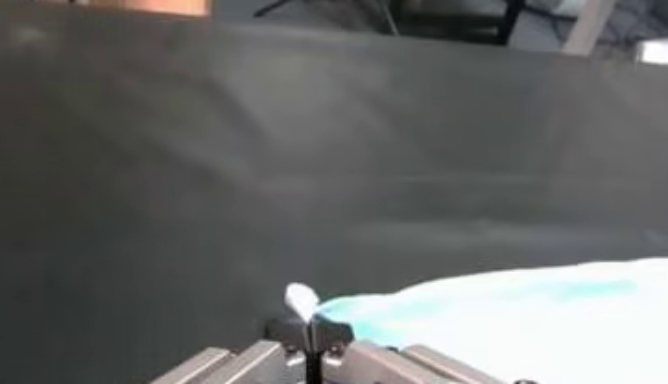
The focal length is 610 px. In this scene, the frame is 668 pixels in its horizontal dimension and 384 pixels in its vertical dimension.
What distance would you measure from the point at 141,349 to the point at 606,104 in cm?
34.7

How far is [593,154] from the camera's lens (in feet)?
1.21

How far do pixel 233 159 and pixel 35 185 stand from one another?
9.2cm

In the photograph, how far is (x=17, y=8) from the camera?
1.189ft

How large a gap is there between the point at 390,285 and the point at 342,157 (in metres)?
0.08

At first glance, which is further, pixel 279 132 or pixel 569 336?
pixel 279 132

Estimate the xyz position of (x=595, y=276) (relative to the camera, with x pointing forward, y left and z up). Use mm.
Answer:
(281, -116, -37)

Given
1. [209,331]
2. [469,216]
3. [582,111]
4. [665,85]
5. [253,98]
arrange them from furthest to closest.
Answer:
[665,85]
[582,111]
[253,98]
[469,216]
[209,331]

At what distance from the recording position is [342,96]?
0.36 metres

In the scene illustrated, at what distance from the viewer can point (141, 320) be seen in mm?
218

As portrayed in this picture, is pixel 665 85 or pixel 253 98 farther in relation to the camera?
pixel 665 85

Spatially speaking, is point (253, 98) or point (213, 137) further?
point (253, 98)

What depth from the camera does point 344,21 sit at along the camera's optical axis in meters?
2.31

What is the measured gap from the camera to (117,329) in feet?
0.70

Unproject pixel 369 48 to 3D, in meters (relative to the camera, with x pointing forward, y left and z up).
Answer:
(0.414, -0.024, 0.097)

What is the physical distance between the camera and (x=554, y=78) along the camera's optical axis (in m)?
0.43

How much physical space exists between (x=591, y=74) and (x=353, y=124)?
0.21 meters

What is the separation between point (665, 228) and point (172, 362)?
26.1cm

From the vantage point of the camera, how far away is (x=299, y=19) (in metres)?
2.26

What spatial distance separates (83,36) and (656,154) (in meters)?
0.36

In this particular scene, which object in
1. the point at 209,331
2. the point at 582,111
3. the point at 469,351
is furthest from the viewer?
the point at 582,111

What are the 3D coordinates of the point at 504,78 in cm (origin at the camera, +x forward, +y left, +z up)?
(42.0, -11.5, 7.7)

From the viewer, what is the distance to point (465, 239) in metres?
0.29
